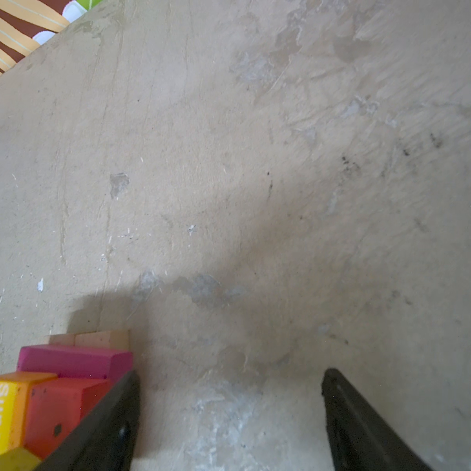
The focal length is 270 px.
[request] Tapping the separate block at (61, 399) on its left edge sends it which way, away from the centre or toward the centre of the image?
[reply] Toward the centre
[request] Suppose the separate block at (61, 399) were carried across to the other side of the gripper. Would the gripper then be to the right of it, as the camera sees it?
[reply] No
